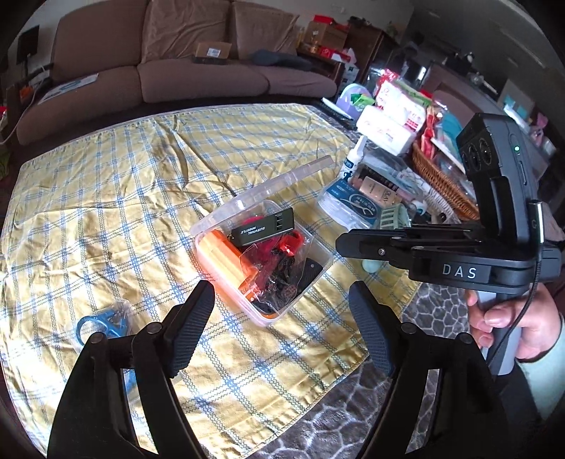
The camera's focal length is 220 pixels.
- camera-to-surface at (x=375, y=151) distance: 20.9 inches
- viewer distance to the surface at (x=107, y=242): 7.0 inches
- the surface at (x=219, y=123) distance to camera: 15.4 inches
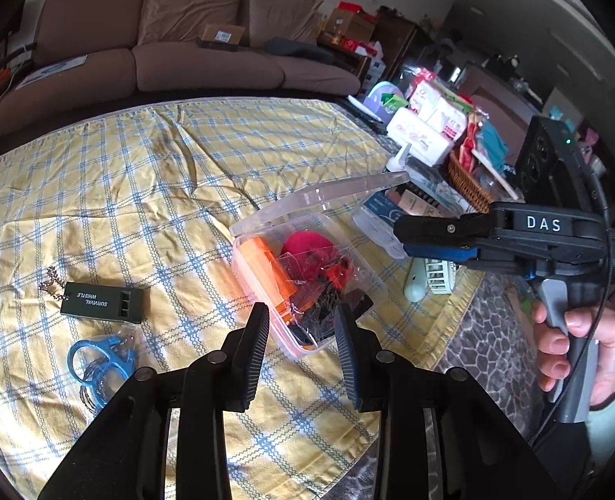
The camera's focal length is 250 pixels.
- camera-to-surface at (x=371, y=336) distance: 3.6 inches
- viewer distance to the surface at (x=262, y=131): 14.3 inches
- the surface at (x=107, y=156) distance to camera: 8.2 inches
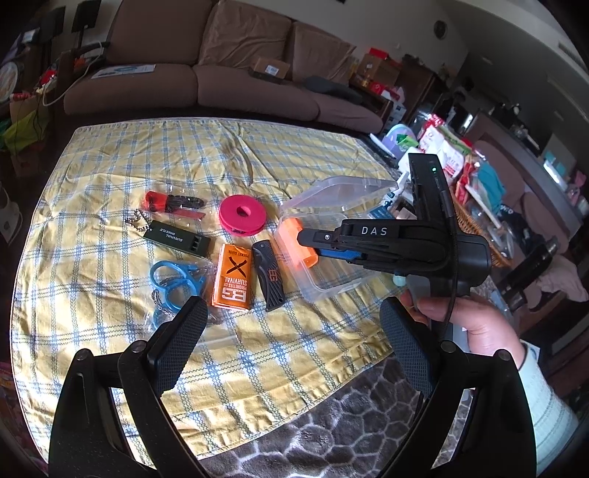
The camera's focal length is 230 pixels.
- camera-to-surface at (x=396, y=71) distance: 67.1 inches
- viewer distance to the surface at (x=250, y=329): 7.4 inches
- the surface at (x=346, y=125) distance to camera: 48.1 inches
